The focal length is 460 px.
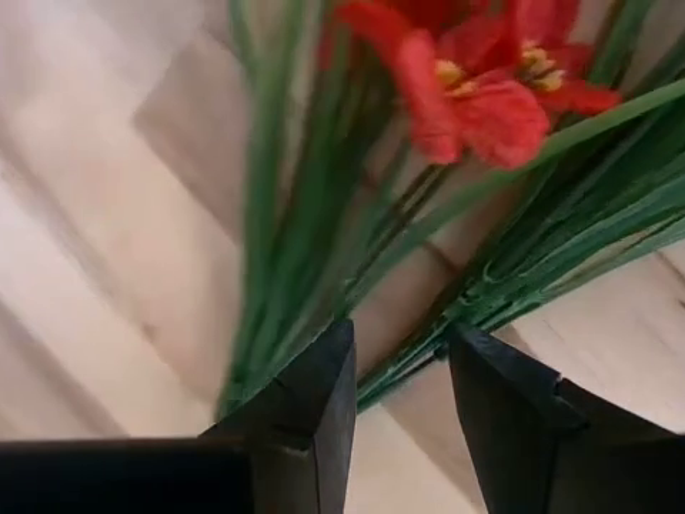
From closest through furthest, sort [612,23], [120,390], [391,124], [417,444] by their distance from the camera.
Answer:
[612,23] < [391,124] < [417,444] < [120,390]

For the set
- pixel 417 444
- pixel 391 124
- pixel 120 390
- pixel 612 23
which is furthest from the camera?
pixel 120 390

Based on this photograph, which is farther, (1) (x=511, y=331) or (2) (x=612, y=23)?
(1) (x=511, y=331)

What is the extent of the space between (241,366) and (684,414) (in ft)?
0.390

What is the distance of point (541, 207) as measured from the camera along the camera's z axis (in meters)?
0.102

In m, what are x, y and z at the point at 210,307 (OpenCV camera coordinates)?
(-0.040, 0.015, 0.142)

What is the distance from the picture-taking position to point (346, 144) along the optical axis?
0.373ft

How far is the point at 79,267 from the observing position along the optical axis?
155 millimetres

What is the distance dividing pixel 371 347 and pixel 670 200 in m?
0.079

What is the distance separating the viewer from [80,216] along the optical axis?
0.485ft

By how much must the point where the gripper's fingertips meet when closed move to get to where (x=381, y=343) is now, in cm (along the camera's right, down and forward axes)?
(-0.5, 0.5, 1.8)

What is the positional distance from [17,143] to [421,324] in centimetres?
13.5

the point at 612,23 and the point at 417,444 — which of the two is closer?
the point at 612,23

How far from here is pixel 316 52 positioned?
110 millimetres

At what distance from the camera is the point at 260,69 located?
0.379 ft

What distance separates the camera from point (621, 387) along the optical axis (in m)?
0.109

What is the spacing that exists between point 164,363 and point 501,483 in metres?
0.116

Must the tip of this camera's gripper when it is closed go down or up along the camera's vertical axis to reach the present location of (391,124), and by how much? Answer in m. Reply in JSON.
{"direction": "up", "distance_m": 0.050}

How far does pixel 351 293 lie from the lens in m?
0.125

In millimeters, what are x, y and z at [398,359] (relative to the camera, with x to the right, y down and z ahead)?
(16, 28, 126)

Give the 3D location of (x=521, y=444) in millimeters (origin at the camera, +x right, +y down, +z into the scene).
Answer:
(26, 28, 66)

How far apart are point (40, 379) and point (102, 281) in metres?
0.057

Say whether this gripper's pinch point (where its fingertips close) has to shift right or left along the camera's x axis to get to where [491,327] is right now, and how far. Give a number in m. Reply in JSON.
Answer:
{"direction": "right", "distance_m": 0.021}

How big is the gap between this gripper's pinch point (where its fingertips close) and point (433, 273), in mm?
18

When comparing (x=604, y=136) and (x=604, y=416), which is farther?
(x=604, y=136)

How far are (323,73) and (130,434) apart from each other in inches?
5.65

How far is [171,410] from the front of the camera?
16.0cm
